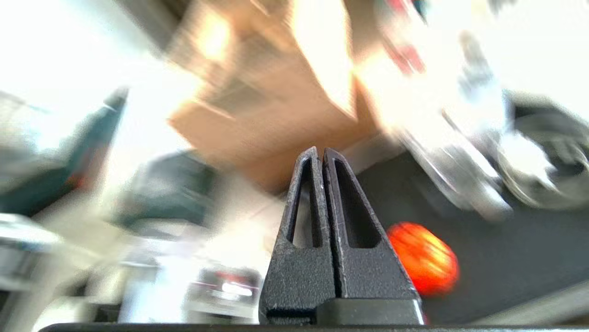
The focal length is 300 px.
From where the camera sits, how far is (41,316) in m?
0.824

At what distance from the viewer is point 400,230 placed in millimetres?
440

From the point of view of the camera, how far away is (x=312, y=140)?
0.509m

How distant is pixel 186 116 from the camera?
1.465 feet

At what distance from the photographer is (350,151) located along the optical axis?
0.550 meters

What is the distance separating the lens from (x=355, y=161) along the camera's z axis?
54.4 centimetres
